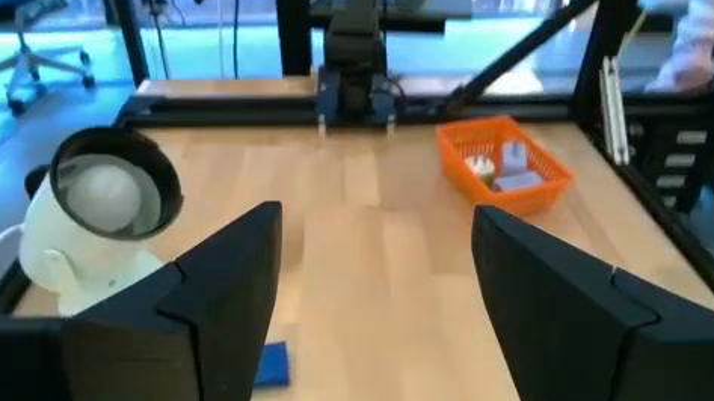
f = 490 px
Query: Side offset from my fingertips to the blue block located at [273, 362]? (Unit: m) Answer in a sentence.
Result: Seen from the wrist camera, the blue block located at [273, 362] is offset from the fingertips by 0.060 m left.
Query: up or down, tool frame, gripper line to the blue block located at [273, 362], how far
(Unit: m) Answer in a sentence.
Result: To bring the jaws onto the blue block located at [273, 362] vertically in the wrist view, the gripper should travel 0.271 m down.
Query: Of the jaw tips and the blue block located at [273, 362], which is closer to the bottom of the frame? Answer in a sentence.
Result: The blue block located at [273, 362] is closer to the bottom edge than the jaw tips.
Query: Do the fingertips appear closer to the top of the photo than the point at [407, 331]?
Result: Yes.
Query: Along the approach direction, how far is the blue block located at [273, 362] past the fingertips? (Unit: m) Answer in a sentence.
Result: Along the tool axis, the blue block located at [273, 362] sits beyond the tool tip by 0.234 m.
